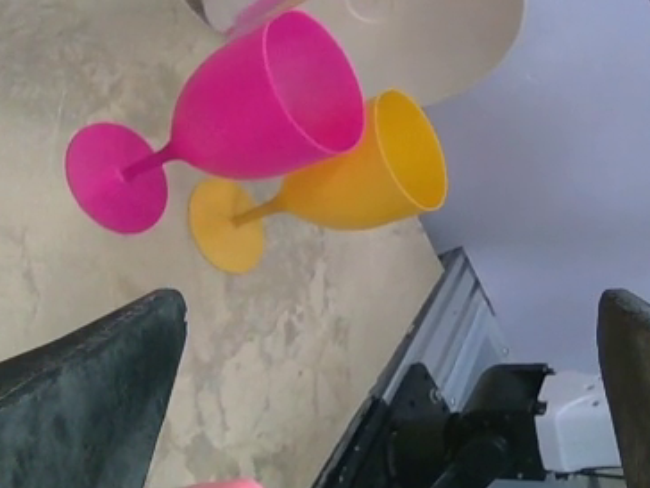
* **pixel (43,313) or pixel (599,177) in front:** pixel (43,313)
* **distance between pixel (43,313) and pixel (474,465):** 31cm
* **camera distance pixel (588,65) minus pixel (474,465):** 14cm
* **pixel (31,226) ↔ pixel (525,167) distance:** 51cm
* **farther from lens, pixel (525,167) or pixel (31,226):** pixel (525,167)
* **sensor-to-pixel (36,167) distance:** 42cm
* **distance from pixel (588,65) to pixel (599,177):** 12cm
